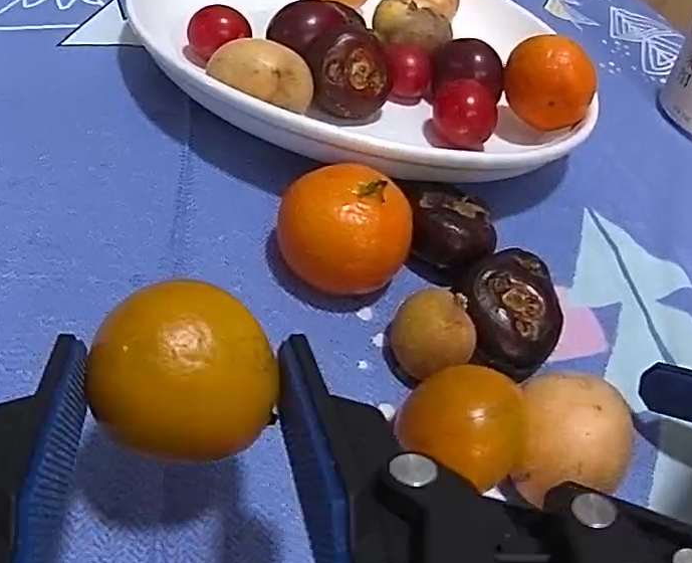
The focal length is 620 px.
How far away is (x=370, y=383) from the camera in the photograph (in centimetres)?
19.8

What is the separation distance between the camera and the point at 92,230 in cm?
20.8

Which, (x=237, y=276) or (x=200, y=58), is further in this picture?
(x=200, y=58)

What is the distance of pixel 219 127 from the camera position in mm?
266

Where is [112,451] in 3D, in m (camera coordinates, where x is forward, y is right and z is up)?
(0.159, -0.062, -0.049)

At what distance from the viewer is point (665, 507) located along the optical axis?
7.54 inches

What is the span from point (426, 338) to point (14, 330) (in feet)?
0.42

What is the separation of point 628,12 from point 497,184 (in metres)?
0.40

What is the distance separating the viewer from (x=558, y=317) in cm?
21.4

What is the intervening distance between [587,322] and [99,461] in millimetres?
190

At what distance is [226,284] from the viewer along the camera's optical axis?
209 millimetres

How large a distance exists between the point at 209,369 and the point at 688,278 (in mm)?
265

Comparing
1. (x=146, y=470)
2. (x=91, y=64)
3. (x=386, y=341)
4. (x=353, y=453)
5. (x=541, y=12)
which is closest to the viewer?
(x=353, y=453)

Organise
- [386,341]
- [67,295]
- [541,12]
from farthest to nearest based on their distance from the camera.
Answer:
[541,12] → [386,341] → [67,295]

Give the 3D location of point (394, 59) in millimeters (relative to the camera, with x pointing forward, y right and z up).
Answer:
(291, 27, 107)

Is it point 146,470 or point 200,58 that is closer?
point 146,470

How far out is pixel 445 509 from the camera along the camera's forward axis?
78 mm

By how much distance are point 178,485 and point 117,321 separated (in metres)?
0.07

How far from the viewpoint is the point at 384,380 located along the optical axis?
20.0 cm

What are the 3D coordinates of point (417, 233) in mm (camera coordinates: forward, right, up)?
(228, 27, 17)

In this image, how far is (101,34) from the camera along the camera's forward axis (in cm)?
29.6

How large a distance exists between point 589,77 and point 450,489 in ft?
0.82
